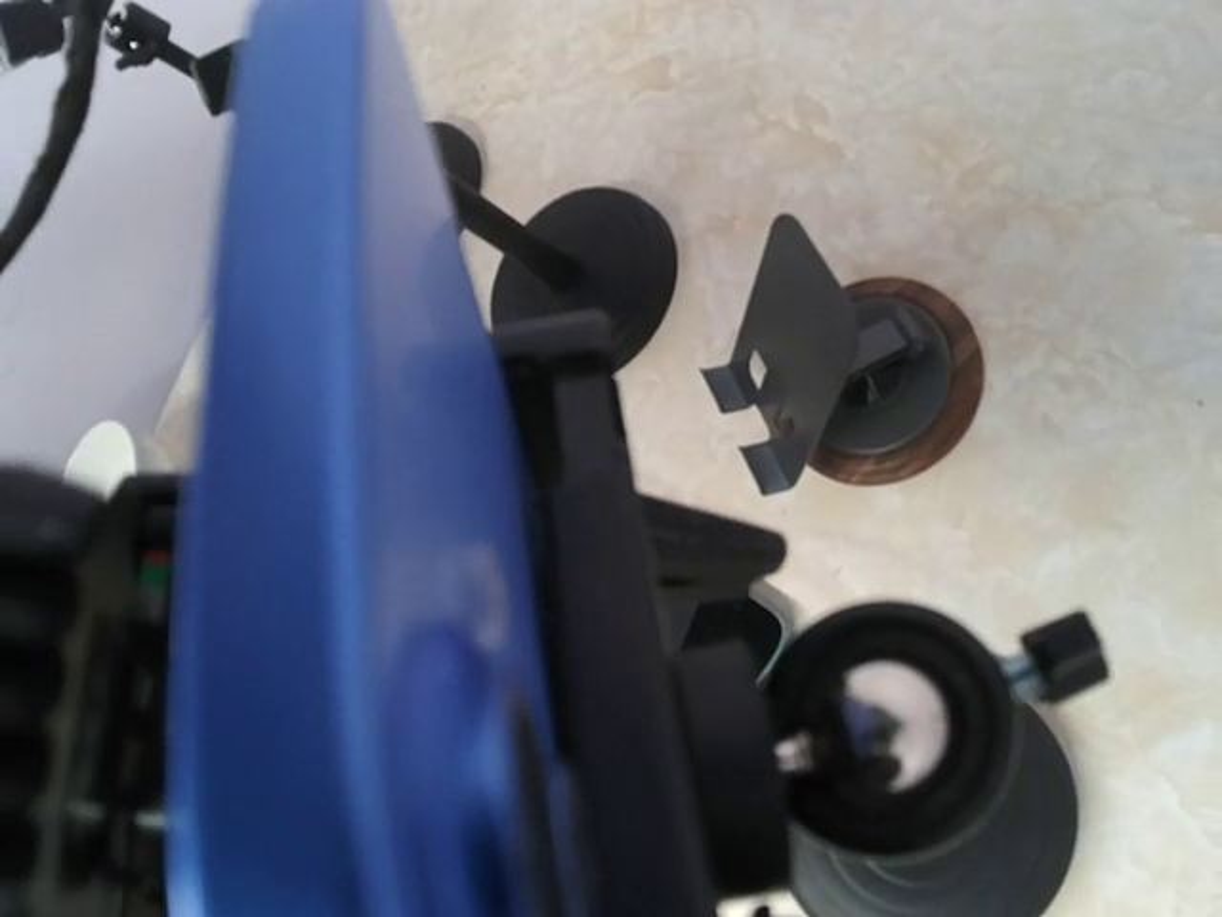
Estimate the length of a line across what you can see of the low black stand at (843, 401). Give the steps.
Actual span ≈ 8.2 cm
Edges: (740, 328), (902, 444)
Apparent span = √((902 − 740)² + (444 − 328)²) = 199 px
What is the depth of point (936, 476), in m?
0.387
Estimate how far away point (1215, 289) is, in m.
0.341
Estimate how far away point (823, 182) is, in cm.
45.4
